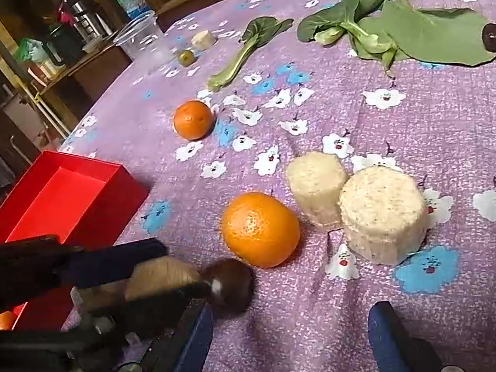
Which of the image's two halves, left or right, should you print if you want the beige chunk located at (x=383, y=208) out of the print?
Left.
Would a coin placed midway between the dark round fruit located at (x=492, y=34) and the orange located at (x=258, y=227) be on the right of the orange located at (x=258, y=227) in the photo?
Yes.
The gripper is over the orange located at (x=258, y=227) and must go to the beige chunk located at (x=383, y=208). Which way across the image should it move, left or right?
Right.
